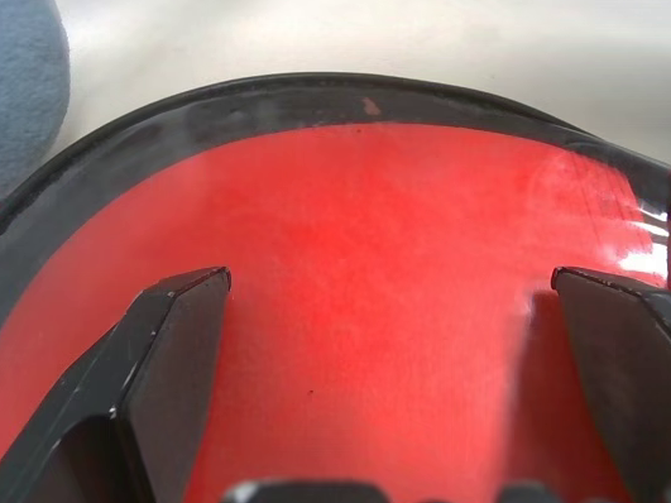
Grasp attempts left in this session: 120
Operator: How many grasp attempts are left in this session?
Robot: 120 grasp attempts
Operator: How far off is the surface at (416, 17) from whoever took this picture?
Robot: 0.256m.
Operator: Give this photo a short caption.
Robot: Round red surface with a black rim
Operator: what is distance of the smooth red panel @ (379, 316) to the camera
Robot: 0.106m.
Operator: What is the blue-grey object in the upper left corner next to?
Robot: The blue-grey object is next to the rim of the large round item.
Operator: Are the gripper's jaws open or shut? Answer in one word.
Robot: Open
